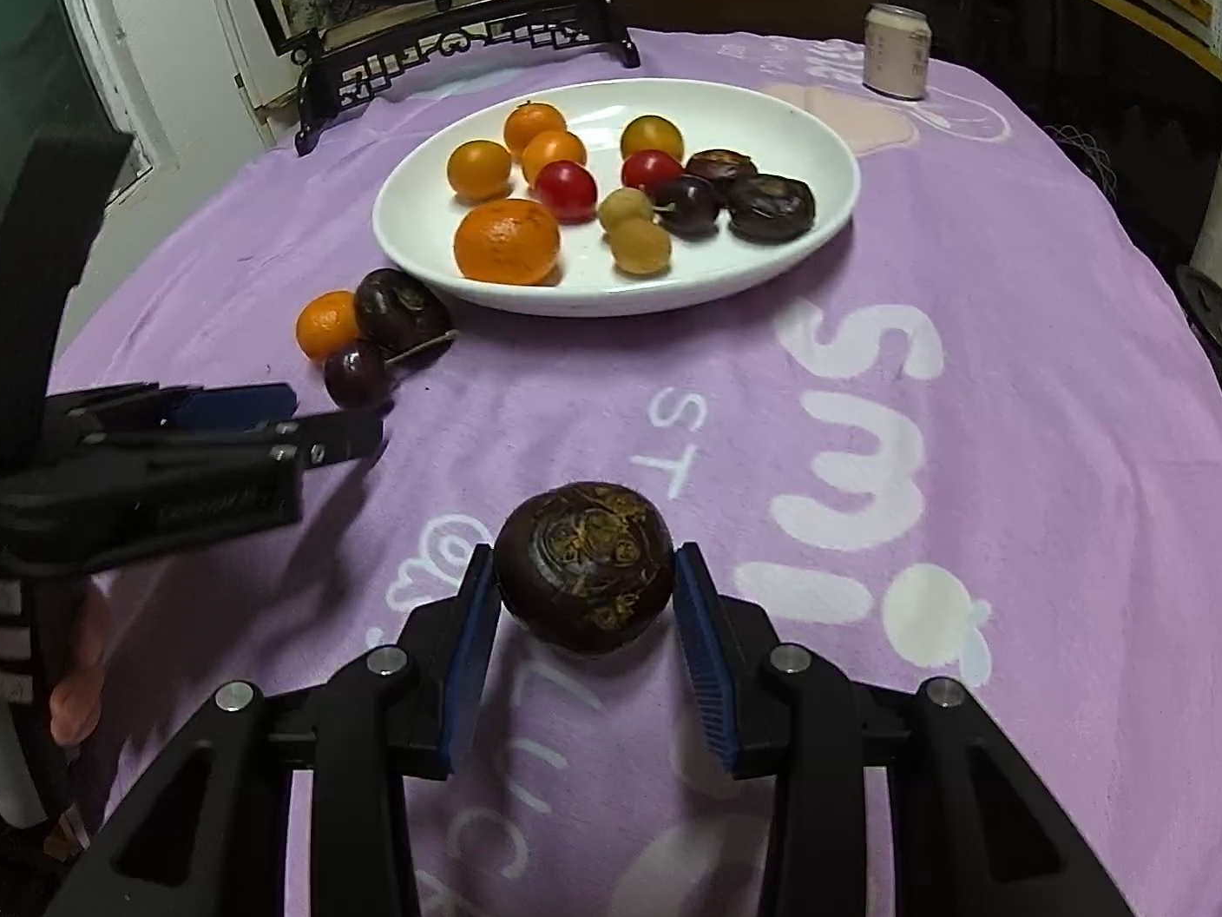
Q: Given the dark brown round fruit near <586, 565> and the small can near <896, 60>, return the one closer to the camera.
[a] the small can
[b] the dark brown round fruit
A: b
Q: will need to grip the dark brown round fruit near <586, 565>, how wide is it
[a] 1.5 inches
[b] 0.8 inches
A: a
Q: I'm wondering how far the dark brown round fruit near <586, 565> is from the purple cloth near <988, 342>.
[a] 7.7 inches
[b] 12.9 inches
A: a
